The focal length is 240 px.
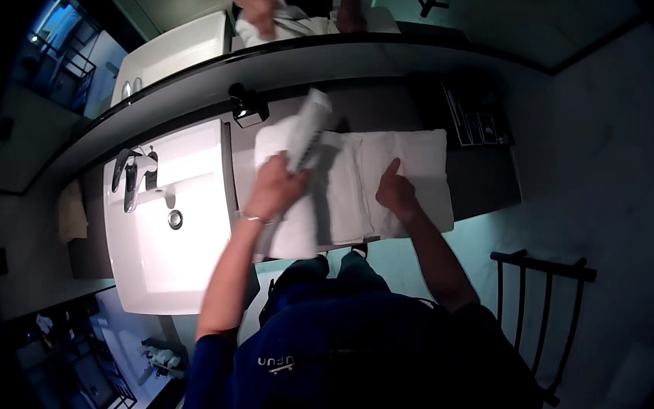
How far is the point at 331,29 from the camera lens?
22.60 inches

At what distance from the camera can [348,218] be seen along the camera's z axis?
53.6 centimetres

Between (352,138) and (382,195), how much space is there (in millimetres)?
163

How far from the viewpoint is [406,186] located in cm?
46.6

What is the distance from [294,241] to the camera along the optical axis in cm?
39.2

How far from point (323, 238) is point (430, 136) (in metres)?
0.35

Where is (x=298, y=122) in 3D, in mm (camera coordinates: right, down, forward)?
(-46, -131, 360)

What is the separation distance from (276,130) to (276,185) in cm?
14.2

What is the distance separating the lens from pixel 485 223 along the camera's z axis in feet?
2.79

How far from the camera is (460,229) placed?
40.19 inches

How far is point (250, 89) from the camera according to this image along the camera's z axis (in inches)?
19.88

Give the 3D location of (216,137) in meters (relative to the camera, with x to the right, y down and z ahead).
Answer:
(-0.271, -0.163, 0.513)

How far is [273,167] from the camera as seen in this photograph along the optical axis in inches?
14.03

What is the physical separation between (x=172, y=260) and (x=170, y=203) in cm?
18.4

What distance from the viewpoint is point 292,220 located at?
382 mm

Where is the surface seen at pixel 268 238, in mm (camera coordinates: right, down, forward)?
(-102, 59, 395)

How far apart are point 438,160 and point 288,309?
1.488 feet
